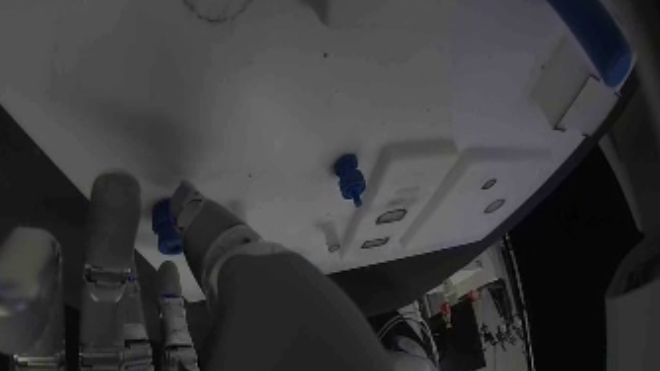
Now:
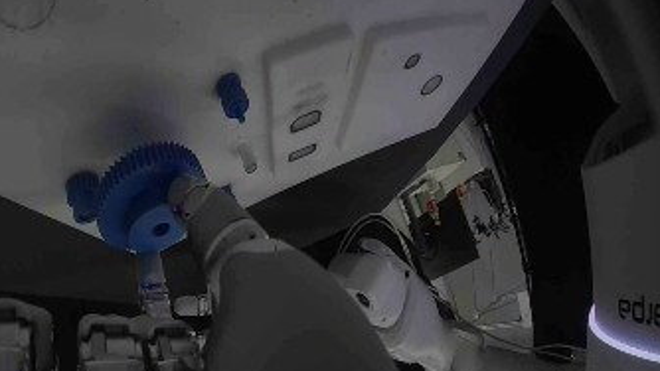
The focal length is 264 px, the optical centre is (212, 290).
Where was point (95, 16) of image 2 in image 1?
[271, 45]
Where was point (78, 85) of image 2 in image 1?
[218, 107]
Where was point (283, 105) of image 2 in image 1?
[382, 198]
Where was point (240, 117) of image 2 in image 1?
[356, 200]
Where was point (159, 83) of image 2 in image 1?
[291, 140]
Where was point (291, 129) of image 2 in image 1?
[377, 220]
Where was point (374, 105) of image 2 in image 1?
[446, 215]
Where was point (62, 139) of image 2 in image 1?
[174, 156]
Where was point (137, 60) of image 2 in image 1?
[285, 109]
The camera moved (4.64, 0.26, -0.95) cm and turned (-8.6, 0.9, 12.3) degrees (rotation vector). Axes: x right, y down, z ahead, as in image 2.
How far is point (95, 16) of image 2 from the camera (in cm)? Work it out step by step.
Same point in image 1: (271, 45)
Lens distortion: too large to triangulate
Depth by eye ≈ 7.1 cm
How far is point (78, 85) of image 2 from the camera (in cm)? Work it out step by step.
Same point in image 1: (218, 107)
Lens distortion: too large to triangulate
Depth by eye ≈ 9.3 cm
